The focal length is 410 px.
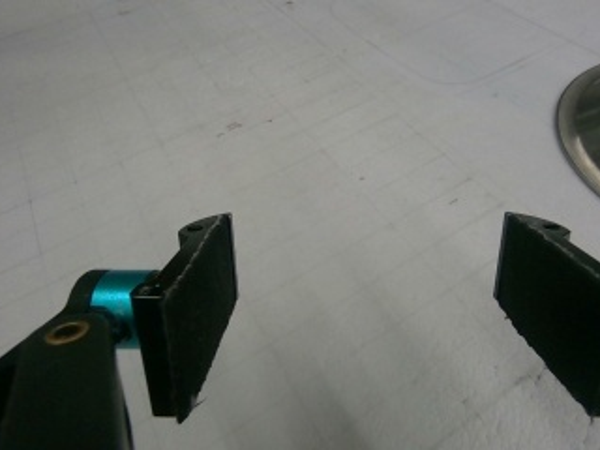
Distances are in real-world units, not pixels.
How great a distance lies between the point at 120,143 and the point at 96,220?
0.182 feet

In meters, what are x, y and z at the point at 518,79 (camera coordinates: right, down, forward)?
(0.128, -0.085, 0.230)

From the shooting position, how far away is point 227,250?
0.340 ft

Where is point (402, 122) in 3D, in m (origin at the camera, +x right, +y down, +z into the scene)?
(0.056, -0.056, 0.219)

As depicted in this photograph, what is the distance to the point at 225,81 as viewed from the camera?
10.32 inches

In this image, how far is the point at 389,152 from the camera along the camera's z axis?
20.7 cm

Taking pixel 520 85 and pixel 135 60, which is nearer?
pixel 520 85

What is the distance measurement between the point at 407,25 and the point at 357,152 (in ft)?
0.429

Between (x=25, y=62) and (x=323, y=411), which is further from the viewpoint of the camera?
(x=25, y=62)

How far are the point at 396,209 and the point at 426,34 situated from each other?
0.500 ft

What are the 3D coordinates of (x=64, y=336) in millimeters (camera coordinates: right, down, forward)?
(-35, 17, 63)

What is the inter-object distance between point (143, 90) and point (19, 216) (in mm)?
106

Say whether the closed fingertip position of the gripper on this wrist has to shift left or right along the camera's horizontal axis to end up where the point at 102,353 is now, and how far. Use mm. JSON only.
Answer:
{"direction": "left", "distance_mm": 43}

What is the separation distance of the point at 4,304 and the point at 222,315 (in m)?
0.141

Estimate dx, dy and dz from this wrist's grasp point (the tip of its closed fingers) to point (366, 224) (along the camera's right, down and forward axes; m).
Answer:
(0.015, -0.007, 0.070)

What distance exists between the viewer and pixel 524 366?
137mm

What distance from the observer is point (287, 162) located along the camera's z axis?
212 mm

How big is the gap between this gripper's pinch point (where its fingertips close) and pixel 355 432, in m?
0.065

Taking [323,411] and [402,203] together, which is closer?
[323,411]

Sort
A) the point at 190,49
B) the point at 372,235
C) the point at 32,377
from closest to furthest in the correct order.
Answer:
the point at 32,377 → the point at 372,235 → the point at 190,49

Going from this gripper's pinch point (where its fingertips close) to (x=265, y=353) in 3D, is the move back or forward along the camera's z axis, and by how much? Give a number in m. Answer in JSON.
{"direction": "forward", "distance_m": 0.041}

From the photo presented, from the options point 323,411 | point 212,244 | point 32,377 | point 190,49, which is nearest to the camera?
point 32,377

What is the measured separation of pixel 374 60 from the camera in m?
0.257

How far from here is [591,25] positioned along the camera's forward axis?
253mm

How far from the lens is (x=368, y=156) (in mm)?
207

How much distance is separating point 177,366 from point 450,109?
0.665 ft

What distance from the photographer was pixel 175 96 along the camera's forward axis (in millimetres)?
259
